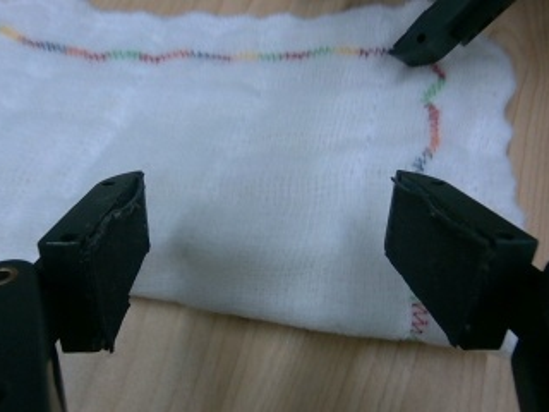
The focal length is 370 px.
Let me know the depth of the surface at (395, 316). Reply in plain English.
Looking through the camera, the surface at (395, 316) is about 12.0 centimeters away.

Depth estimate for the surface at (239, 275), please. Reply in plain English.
From the viewpoint of this photo, the surface at (239, 275) is 12.6 centimeters away.

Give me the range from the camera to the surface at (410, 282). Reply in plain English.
The photo places the surface at (410, 282) at a depth of 9.3 centimeters.

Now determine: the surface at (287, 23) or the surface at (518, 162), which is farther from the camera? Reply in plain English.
In terms of distance to the camera, between the surface at (287, 23) and the surface at (518, 162) the larger belongs to the surface at (287, 23).

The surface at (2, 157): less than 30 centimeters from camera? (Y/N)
Y

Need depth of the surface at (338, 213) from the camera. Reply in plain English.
The surface at (338, 213) lies at roughly 13.5 centimeters from the camera.

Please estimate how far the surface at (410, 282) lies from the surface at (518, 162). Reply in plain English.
A straight line from the surface at (410, 282) to the surface at (518, 162) would be 9.3 centimeters long.

